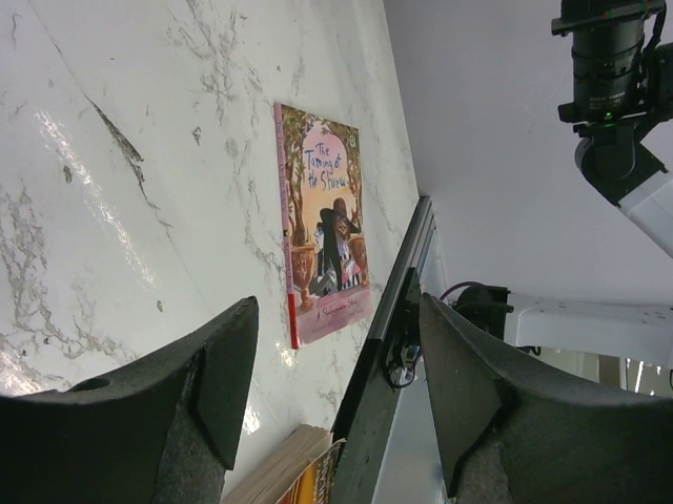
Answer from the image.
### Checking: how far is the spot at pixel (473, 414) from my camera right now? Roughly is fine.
Approx. 9 centimetres.

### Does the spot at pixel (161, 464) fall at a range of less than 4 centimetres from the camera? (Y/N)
N.

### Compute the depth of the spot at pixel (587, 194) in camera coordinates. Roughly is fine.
Approx. 72 centimetres.

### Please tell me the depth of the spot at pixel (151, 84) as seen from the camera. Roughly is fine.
Approx. 22 centimetres.

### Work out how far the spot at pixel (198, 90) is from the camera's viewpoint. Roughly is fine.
Approx. 25 centimetres.

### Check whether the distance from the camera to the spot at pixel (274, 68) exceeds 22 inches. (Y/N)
N.

